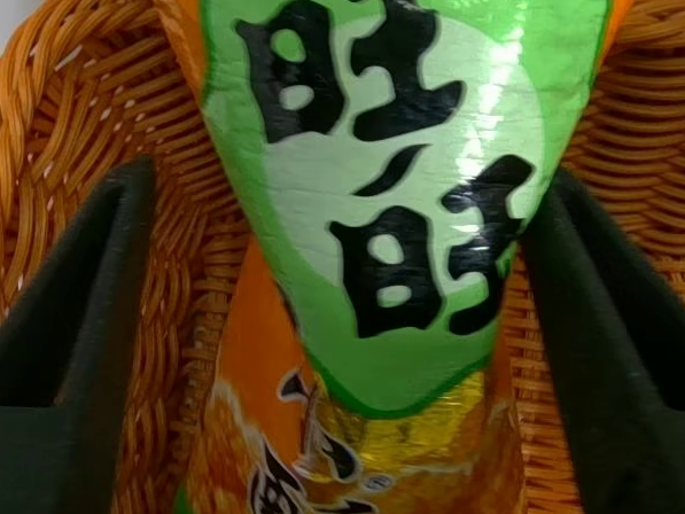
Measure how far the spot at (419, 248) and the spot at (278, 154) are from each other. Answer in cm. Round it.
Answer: 2 cm.
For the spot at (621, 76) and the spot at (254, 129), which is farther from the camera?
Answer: The spot at (621, 76).
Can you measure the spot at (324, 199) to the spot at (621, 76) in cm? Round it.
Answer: 12 cm.
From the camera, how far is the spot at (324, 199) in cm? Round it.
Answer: 8 cm.
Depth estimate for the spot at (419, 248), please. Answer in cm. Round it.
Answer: 9 cm.
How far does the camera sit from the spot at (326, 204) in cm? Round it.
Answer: 9 cm.
